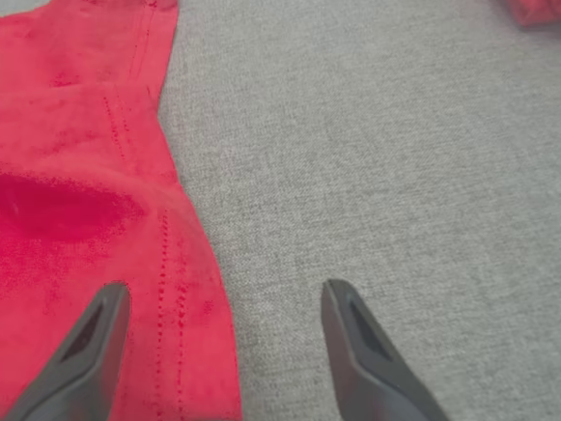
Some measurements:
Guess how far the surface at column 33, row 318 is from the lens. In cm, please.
About 13.3 centimeters
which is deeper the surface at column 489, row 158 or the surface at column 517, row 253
The surface at column 489, row 158
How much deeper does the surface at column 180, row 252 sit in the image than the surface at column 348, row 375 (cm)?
About 4.2 centimeters
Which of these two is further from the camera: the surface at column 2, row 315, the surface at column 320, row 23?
The surface at column 320, row 23
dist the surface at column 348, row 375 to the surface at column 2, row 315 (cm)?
About 11.0 centimeters
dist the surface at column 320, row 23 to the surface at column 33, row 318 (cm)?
About 17.6 centimeters
